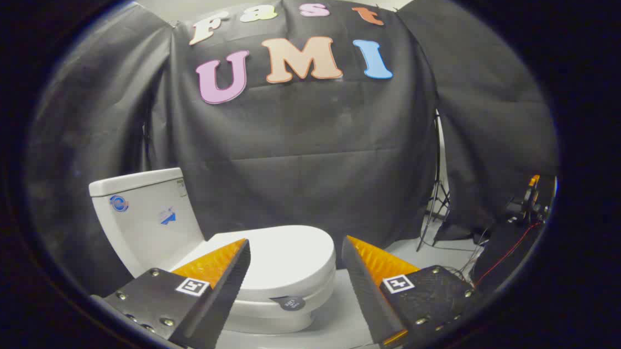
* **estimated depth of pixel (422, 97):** 81 centimetres.
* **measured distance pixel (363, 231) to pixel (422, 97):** 92 centimetres.
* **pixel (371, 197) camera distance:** 84 centimetres.
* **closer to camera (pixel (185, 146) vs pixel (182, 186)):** Pixel (182, 186).
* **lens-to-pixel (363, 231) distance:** 86 centimetres.
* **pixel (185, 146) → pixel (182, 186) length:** 35 centimetres.
